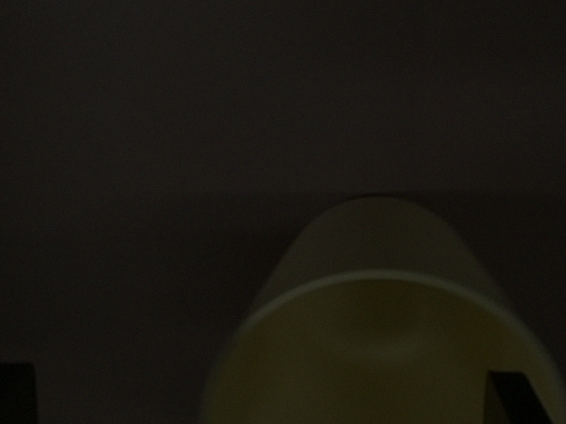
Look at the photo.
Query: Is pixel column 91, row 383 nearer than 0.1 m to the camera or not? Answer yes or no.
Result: No.
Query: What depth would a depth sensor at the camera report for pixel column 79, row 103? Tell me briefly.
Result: I'd estimate 0.239 m.
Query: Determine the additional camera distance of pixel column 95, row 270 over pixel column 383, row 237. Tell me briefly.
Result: By about 0.063 m.
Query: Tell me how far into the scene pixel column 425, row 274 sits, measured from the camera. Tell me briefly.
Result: 0.163 m, roughly.
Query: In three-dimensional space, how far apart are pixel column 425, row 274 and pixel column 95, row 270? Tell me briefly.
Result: About 0.127 m.
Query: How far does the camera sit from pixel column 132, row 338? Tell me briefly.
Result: 0.262 m or so.
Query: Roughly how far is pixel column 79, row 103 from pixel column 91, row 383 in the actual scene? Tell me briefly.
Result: Somewhere around 0.092 m.
